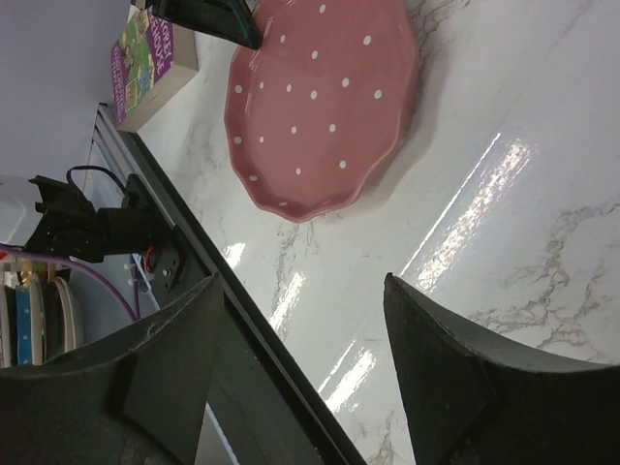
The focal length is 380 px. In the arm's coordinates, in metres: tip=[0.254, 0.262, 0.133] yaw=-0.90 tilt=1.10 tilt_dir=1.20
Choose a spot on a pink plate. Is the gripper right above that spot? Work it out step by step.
Pink plate: at (320, 104)
Going straight down, the gripper lands at: (441, 267)
Error right in the image ≈ -0.090 m
Error up in the image ≈ 0.122 m
Image right, in the arm's axes = (cos(yaw), sin(yaw)) = (cos(-0.90), sin(-0.90)) = (0.622, -0.783)
Image up, in the arm's axes = (-sin(yaw), cos(yaw)) = (0.783, 0.622)
Move = error right × image right + error up × image up = -0.090 × (0.622, -0.783) + 0.122 × (0.783, 0.622) = (0.040, 0.146) m
New position = tip + move = (0.254, 0.262) + (0.040, 0.146) = (0.294, 0.408) m
Distance to move = √(0.040² + 0.146²) = 0.151 m
Lined up (within 0.02 m)? 0.151 ≥ 0.02, so no
